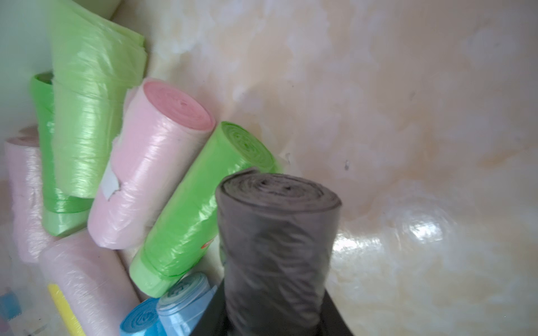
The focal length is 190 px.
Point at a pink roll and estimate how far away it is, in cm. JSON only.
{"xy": [169, 125], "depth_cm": 11.0}
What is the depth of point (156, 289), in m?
0.155
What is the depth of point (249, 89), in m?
0.136
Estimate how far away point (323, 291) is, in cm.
6.7
